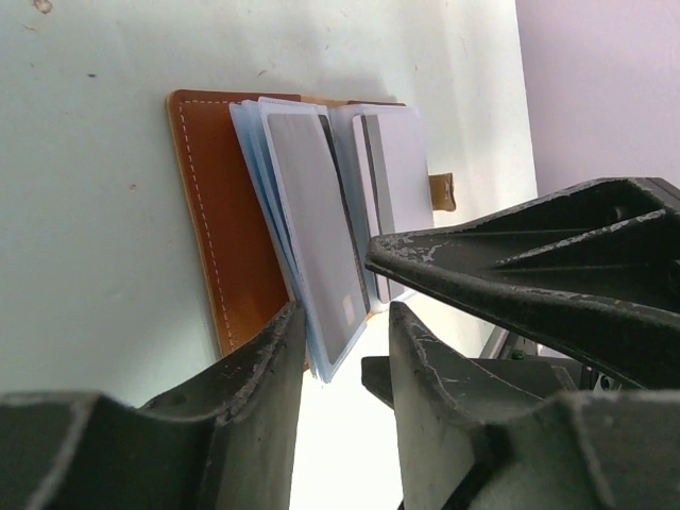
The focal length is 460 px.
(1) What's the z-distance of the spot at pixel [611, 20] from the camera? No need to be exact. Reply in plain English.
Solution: Around 514 millimetres.
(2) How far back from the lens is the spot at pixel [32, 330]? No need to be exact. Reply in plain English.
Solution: Roughly 106 millimetres.
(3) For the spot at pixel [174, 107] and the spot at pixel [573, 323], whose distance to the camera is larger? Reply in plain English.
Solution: The spot at pixel [174, 107] lies farther out.
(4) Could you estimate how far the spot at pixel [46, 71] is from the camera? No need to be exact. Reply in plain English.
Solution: That's 110 millimetres.
